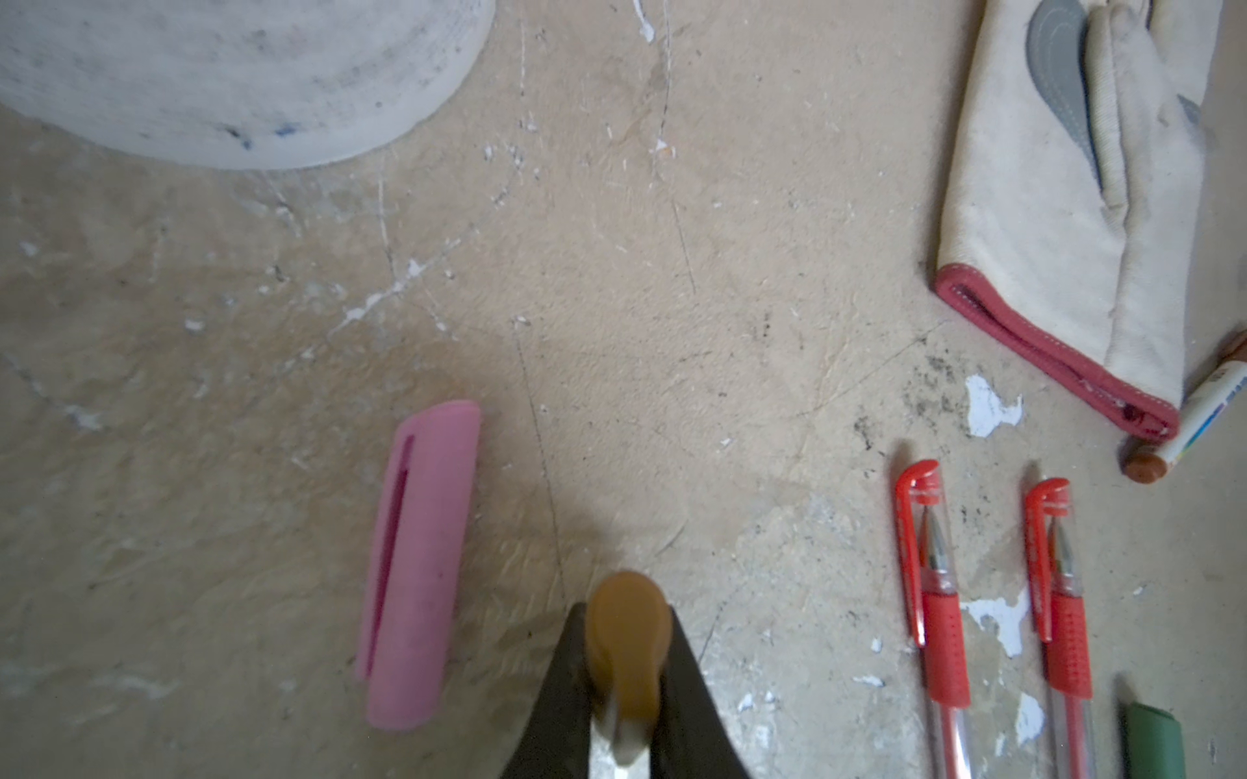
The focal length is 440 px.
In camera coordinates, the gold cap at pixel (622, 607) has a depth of 2.4in.
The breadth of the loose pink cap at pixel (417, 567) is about 0.7in.
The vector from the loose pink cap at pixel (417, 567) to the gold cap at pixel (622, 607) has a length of 1.8in.
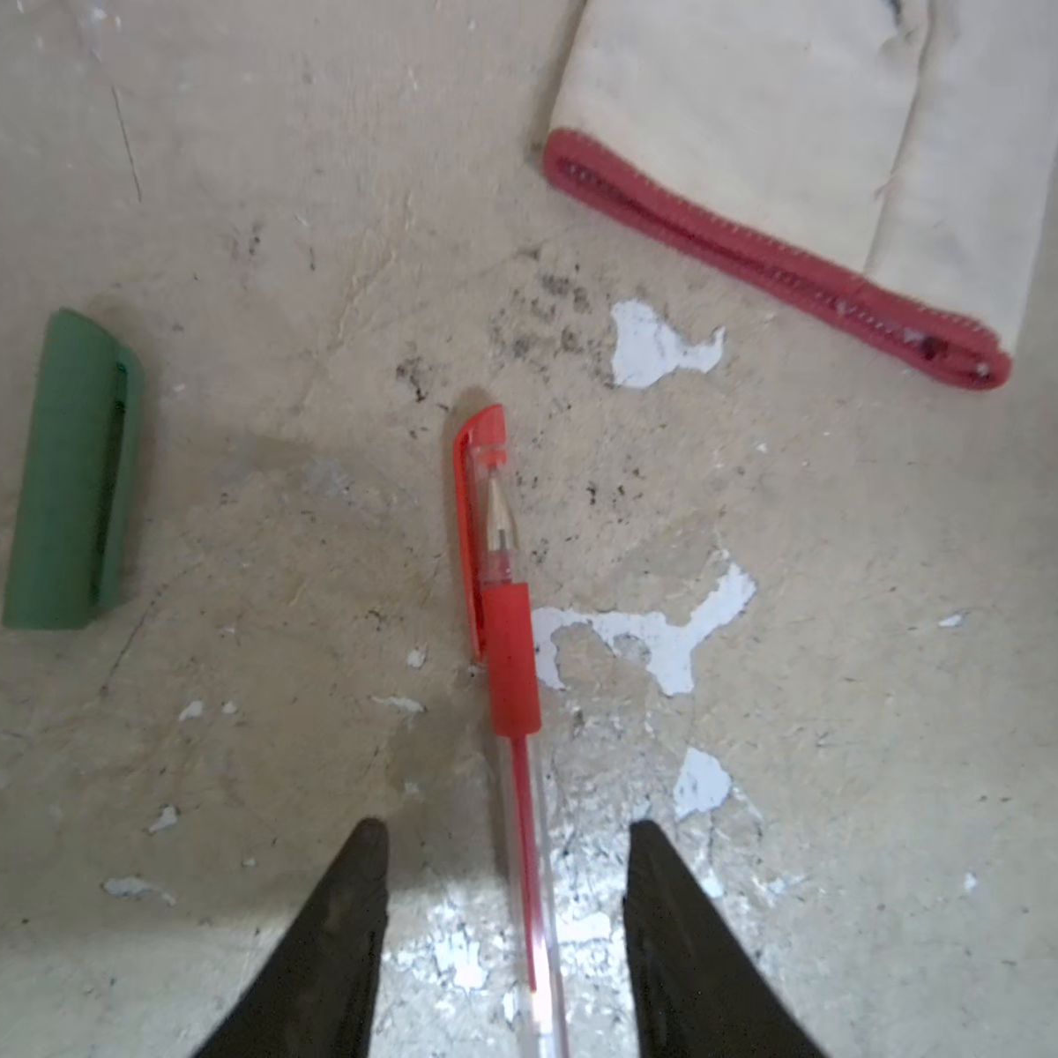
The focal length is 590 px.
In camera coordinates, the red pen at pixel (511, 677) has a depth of 4.8in.
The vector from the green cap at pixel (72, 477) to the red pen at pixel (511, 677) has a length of 3.6in.
